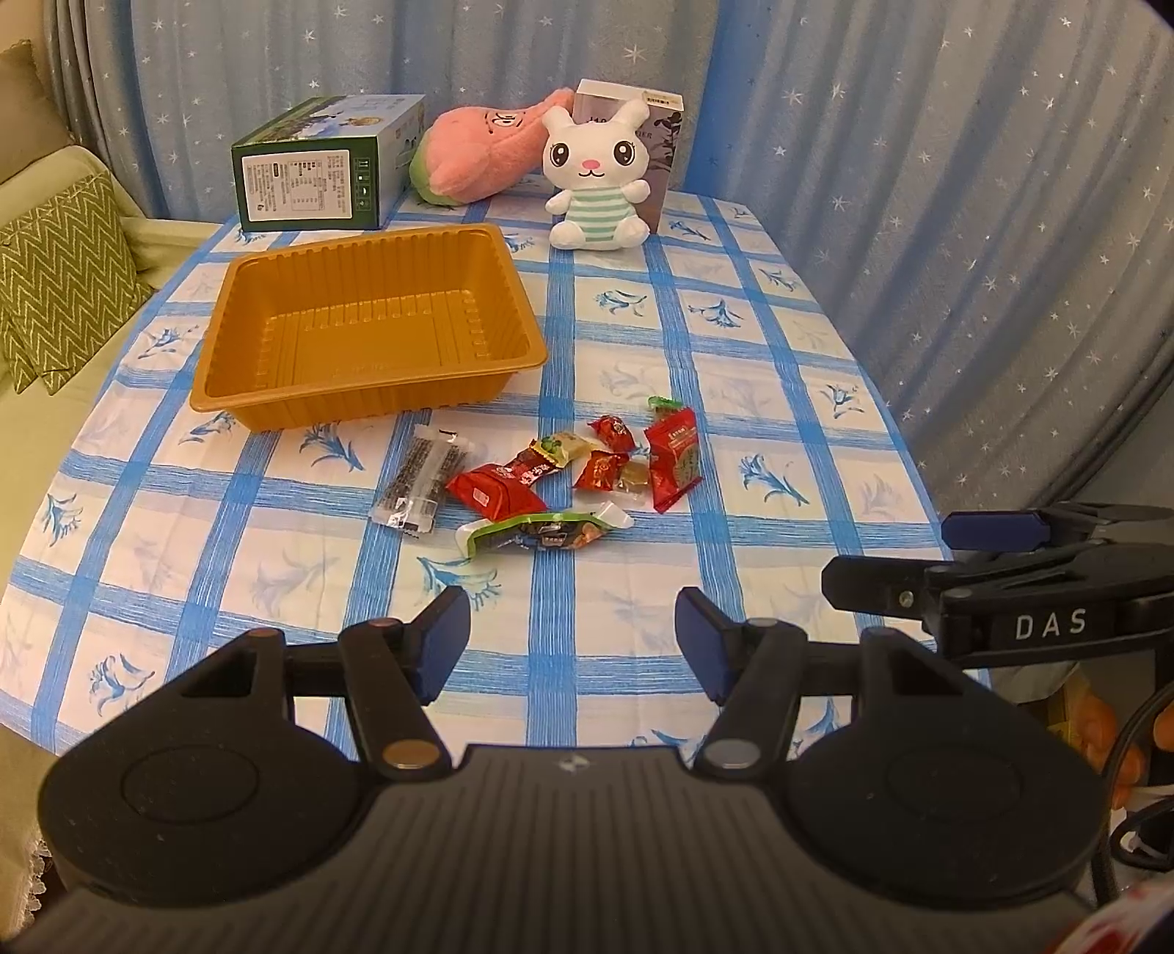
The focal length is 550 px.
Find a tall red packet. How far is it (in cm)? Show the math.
Location: (674, 448)
Endpoints: (669, 414), (679, 499)
Size in pixels = sqrt((679 - 669)^2 + (499 - 414)^2) = 86 px
Actual size: about 6.4 cm
Depth = focal length * actual size / size in pixels = 550 * 6.4 / 86 = 40.9 cm
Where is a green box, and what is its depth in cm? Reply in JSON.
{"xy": [328, 164], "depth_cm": 53.4}
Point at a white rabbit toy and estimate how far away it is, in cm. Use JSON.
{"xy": [596, 164], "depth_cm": 54.8}
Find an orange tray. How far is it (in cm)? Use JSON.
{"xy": [385, 323], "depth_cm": 49.0}
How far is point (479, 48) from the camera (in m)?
0.704
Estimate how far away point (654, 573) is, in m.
0.366
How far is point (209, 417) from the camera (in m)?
0.394
